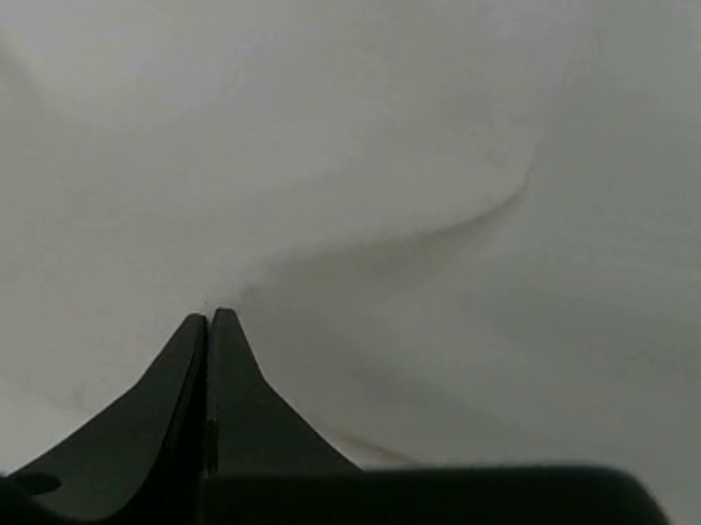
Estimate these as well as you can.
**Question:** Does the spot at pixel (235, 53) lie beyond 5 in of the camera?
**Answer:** Yep

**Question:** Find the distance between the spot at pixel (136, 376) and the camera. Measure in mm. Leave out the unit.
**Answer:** 273

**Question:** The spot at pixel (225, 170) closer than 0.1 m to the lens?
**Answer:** Nope

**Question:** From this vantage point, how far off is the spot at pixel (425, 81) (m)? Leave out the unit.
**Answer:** 0.220

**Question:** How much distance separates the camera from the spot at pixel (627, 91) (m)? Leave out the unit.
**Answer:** 0.199

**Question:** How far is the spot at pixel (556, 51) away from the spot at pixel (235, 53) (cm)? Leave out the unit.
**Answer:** 9.7

